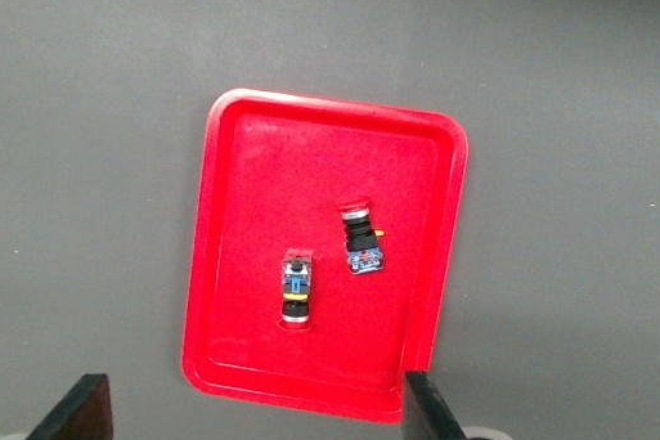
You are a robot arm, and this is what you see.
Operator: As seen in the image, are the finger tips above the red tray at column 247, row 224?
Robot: no
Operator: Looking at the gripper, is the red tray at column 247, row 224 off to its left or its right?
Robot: left
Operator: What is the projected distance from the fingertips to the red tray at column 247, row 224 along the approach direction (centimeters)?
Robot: 38.7 centimeters
